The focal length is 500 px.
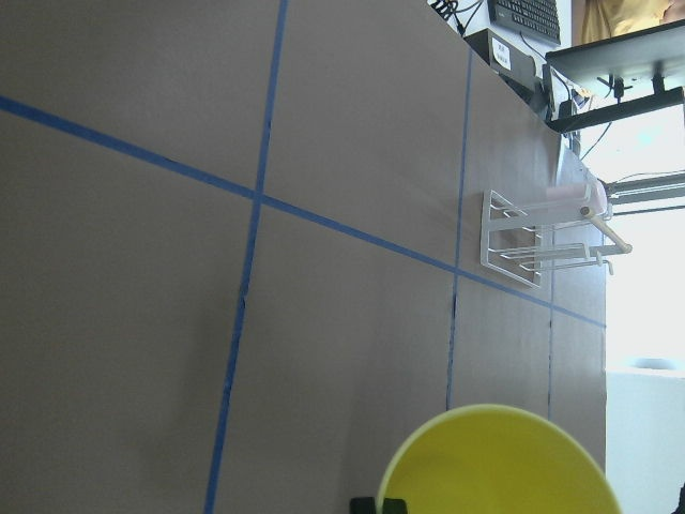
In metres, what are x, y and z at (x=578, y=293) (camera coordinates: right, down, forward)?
(0.569, 0.082, 1.202)

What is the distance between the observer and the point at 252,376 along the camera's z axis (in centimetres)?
48.3

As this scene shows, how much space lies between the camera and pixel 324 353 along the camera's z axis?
559 mm

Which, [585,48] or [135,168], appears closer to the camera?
[135,168]

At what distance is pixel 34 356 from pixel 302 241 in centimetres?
27.4

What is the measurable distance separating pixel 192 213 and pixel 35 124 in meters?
0.136

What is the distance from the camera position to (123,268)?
399mm

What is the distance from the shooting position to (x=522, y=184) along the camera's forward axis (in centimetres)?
99.6

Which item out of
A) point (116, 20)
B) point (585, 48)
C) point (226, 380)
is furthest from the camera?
point (585, 48)

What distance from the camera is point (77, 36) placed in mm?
382

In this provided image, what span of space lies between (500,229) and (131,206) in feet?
2.006

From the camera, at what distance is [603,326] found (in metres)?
1.333

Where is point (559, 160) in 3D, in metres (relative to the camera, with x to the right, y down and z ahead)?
(0.505, -0.233, 1.162)

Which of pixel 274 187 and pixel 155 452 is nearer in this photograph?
pixel 155 452

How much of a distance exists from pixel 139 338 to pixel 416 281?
15.87 inches

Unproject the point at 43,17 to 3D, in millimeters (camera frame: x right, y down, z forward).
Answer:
(-221, -179, 365)

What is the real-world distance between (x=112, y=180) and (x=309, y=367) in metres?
0.274

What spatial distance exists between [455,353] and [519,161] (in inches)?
17.49

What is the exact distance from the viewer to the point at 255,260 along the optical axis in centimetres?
49.5

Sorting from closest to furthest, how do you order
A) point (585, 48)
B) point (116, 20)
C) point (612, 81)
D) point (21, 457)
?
point (21, 457)
point (116, 20)
point (585, 48)
point (612, 81)

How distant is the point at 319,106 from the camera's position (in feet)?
1.889

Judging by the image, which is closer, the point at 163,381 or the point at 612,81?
the point at 163,381

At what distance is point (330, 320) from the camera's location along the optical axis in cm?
56.8
